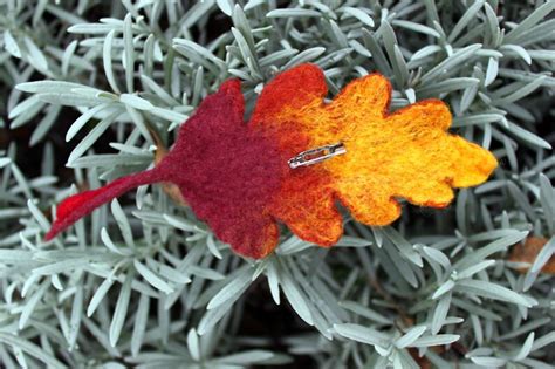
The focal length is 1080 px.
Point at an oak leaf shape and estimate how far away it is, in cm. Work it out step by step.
Pixel: (307, 195)
Edge pixels: (57, 209), (490, 152)
Span in pixels = √((490 - 57)² + (209 - 152)²) = 437 px
Physical span ≈ 14.3 cm
Depth = focal length · physical span / span in pixels = 1080 · 14.3 / 437 = 35.3 cm
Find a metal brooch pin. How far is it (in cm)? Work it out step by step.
Pixel: (316, 155)
Edge pixels: (288, 163), (344, 147)
Span in pixels = √((344 - 288)² + (163 - 147)²) = 58 px
Physical span ≈ 1.9 cm
Depth = focal length · physical span / span in pixels = 1080 · 1.9 / 58 = 35.4 cm
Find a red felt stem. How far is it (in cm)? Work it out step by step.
Pixel: (97, 199)
Edge pixels: (46, 234), (157, 168)
Span in pixels = √((157 - 46)² + (234 - 168)²) = 129 px
Physical span ≈ 4.2 cm
Depth = focal length · physical span / span in pixels = 1080 · 4.2 / 129 = 35.2 cm
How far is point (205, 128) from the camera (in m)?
0.358
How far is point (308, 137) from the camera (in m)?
0.356
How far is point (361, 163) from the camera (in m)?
0.350
